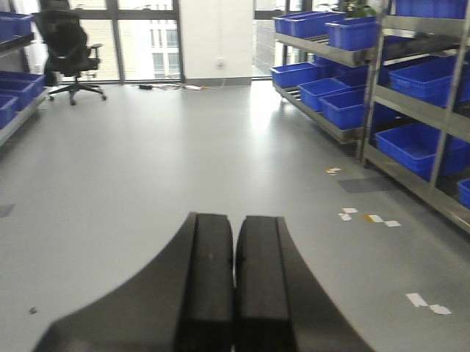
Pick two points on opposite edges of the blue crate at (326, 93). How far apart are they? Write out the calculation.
True size: about 39.8 cm
Edges: (301, 100), (350, 88)
Apparent size = sqrt((350 - 301)^2 + (100 - 88)^2) = 50 px
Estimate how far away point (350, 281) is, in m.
1.456
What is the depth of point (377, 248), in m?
1.651
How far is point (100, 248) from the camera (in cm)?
162.5
